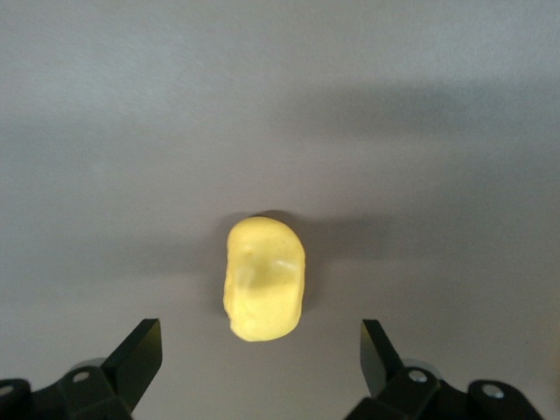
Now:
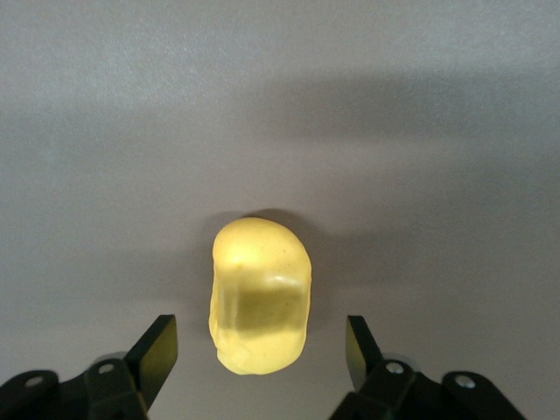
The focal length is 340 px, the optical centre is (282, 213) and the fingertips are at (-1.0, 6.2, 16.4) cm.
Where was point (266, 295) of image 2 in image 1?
[269, 276]
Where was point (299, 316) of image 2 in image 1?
[296, 292]
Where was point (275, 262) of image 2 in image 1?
[276, 251]
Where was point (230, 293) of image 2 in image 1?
[241, 275]
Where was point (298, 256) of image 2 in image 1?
[294, 246]
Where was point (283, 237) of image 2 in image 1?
[283, 232]
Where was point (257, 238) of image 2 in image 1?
[263, 233]
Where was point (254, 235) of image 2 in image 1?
[260, 231]
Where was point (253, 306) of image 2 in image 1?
[259, 285]
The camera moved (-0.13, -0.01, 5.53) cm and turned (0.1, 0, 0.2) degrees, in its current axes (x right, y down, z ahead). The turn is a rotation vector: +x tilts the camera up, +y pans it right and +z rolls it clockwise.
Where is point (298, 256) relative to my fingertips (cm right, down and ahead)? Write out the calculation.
In image 1: (294, 246)
Lens distortion: small
Without the rotation = (294, 246) rotated by (-0.1, 0, -0.2) degrees = (294, 247)
Shift in y = 247 - 256 = -9 px, too small to triangulate
Depth: about 17.7 cm
Right of the camera = (x - centre x) * depth / focal length = (298 - 282) * 17.7 / 340 = 0.8 cm
Down from the camera = (y - centre y) * depth / focal length = (256 - 213) * 17.7 / 340 = 2.2 cm
From the fingertips = (right, down, depth) - fingertips = (0.8, 2.2, 17.7) - (-1.0, 6.2, 16.4) = (1.8, -4.0, 1.3) cm
If I closed now, would that point be between the fingertips? no
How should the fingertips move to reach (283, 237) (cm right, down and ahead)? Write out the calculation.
In image 1: (283, 232)
Lens distortion: small
Without the rotation = (283, 232) rotated by (-0.1, 0, -0.2) degrees = (283, 233)
Shift in y = 233 - 237 = -4 px, too small to triangulate
Depth: about 17.8 cm
Right of the camera = (x - centre x) * depth / focal length = (283 - 282) * 17.8 / 340 = 0.1 cm
Down from the camera = (y - centre y) * depth / focal length = (237 - 213) * 17.8 / 340 = 1.3 cm
From the fingertips = (right, down, depth) - fingertips = (0.1, 1.3, 17.8) - (-1.0, 6.2, 16.4) = (1.1, -4.9, 1.4) cm
If I closed now, would that point be between the fingertips? no
